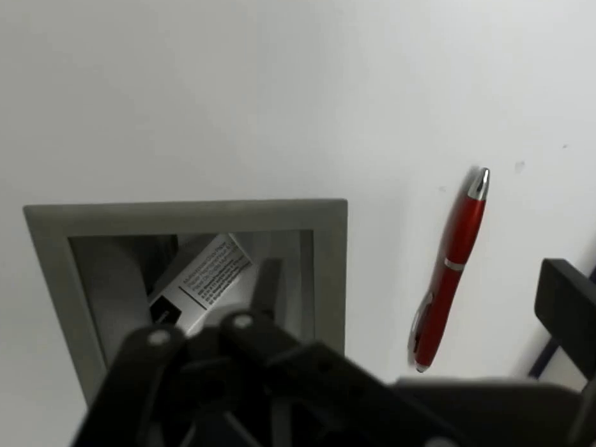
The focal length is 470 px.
[request] How far from the camera would you say point 257,128 is in m?
[reply] The distance between the camera and point 257,128 comes out to 0.226 metres.
[request] Distance from the pen @ 467,230 to the wide trash chute @ 331,273 in m?
[reply] The 3D distance between the wide trash chute @ 331,273 and the pen @ 467,230 comes to 0.077 metres.
[request] 0.6 metres — is point 56,218 closer than that to the camera?
[reply] Yes.
[request] How far is it from point 329,149 over to point 257,128 in m?
[reply] The 3D distance between point 329,149 and point 257,128 comes to 0.037 metres.
[request] In three-dimensional space, how far apart are point 56,218 and point 550,43 in m?
[reply] The segment joining point 56,218 and point 550,43 has a length of 0.253 metres.
[request] How far is the wide trash chute @ 331,273 from where the picture was taken in m?
[reply] The image puts the wide trash chute @ 331,273 at a depth of 0.262 metres.
